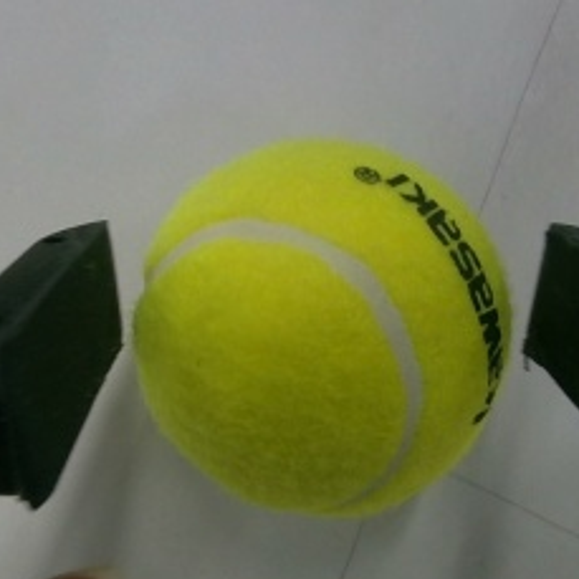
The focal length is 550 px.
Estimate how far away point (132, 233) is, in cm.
13.5
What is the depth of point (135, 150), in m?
0.141
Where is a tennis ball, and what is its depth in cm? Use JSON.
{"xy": [322, 314], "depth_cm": 7.2}
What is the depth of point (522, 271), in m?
0.154
